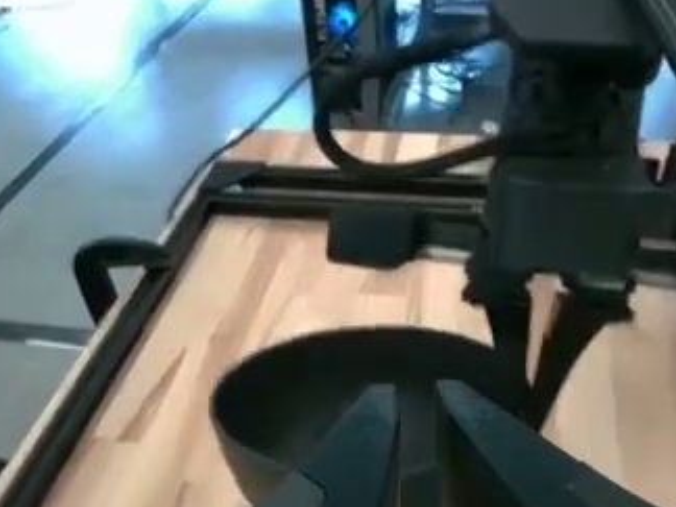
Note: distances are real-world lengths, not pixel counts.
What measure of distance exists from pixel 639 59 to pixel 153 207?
2.320 meters

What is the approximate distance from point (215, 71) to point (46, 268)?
1492mm

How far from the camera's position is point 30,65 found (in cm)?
358.2

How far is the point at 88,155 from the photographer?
9.004 ft

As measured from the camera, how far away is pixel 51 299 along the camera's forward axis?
204.5 centimetres

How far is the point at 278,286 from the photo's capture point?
2.133ft

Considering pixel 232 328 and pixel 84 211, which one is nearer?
pixel 232 328

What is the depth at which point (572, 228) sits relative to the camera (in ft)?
0.736

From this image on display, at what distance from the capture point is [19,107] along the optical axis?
3.173 meters

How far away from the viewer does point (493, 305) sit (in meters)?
0.279

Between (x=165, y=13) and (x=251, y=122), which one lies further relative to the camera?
(x=165, y=13)

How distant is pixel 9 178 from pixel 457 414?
290.0 cm

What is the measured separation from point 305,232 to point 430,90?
2065mm

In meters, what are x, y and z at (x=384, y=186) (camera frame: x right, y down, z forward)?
(0.052, -0.072, 0.746)

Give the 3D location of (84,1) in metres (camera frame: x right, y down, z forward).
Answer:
(-1.590, -1.580, 4.351)

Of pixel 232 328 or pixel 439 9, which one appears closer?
pixel 232 328

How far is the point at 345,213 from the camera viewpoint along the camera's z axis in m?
0.292

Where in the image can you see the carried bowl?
[301, 397]
